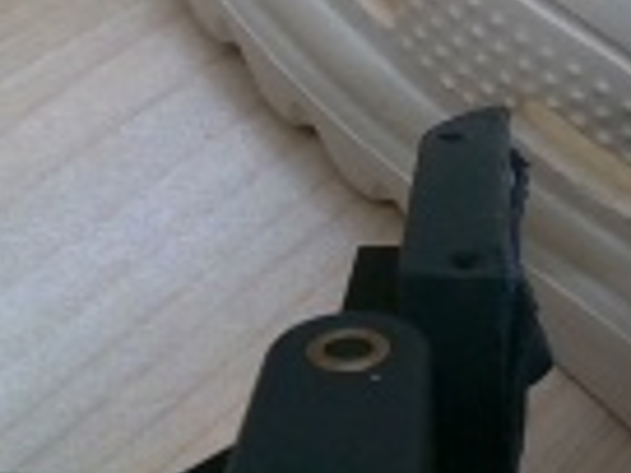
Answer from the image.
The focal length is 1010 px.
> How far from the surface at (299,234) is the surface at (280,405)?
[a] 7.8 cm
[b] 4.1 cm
a
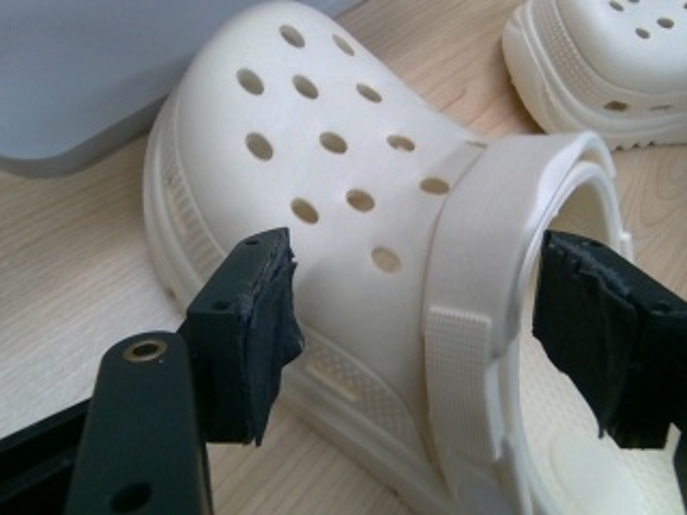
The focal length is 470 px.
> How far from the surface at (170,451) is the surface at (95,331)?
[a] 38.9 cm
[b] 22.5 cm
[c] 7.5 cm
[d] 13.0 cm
d
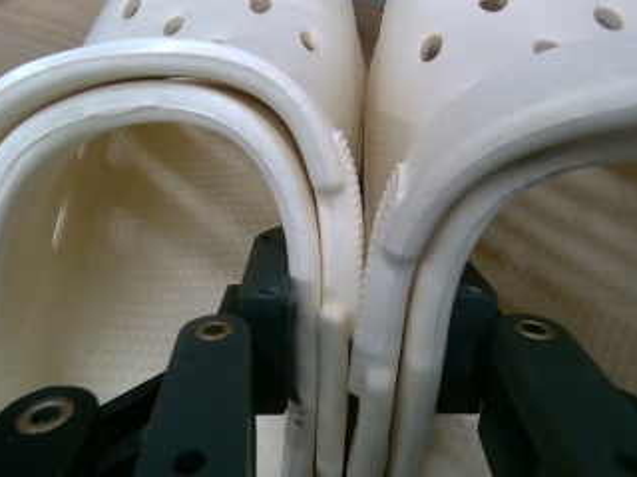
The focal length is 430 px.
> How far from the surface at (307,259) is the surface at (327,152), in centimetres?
2.0 cm
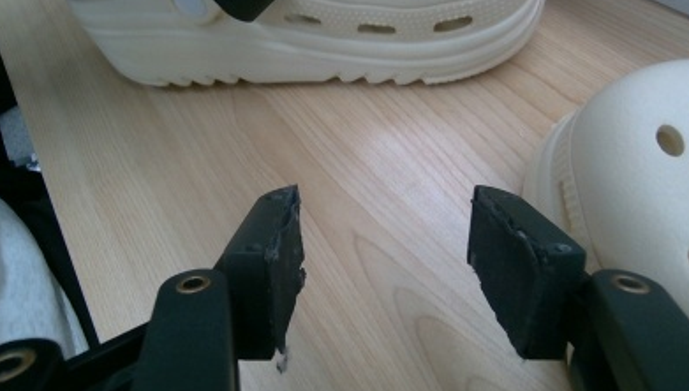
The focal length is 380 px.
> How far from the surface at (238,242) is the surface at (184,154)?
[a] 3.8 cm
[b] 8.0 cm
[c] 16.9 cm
c
